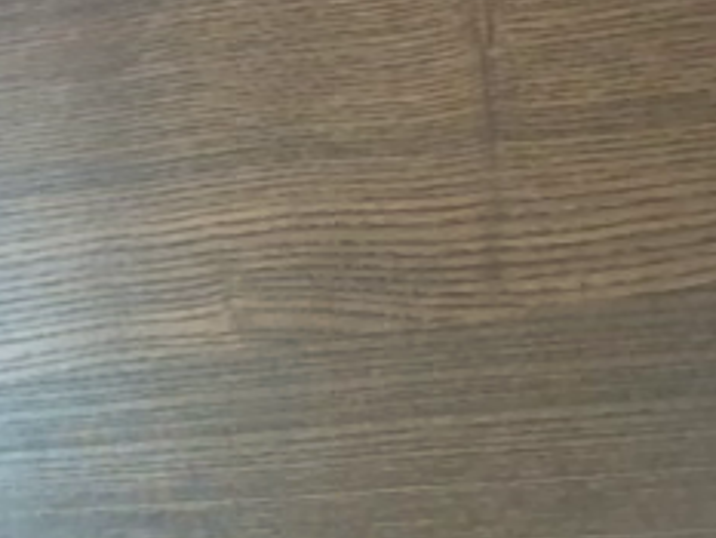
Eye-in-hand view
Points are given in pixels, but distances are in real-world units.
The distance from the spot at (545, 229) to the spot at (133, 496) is 135 millimetres.
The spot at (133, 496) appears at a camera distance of 277 millimetres.
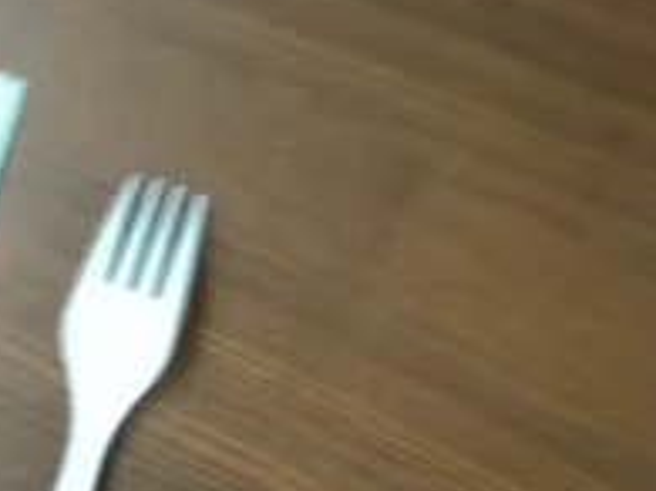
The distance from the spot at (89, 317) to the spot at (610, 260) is 133 millimetres.
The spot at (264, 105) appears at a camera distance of 288 millimetres.
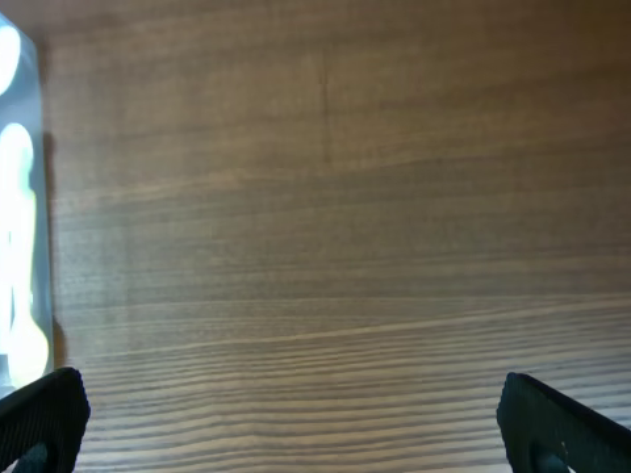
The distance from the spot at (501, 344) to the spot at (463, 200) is 109 millimetres.
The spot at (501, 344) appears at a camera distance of 315 millimetres.
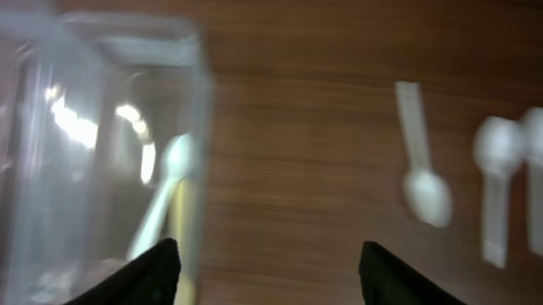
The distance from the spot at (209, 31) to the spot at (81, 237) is 291 millimetres.
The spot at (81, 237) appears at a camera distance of 323 millimetres.
